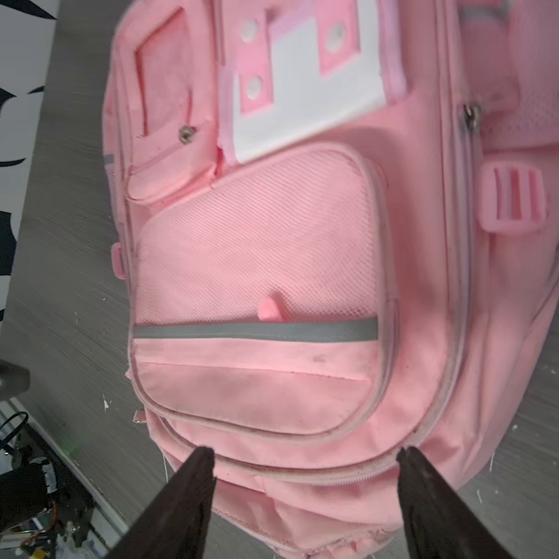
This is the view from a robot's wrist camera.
Q: Is the grey reflective strip @ (350, 330) located on the left relative to the gripper in this image?
A) No B) Yes
A: A
Q: I need the approach-axis distance from the fingertips to the grey reflective strip @ (350, 330).
A) 23.9 centimeters B) 3.0 centimeters C) 12.0 centimeters D) 6.0 centimeters
A: D
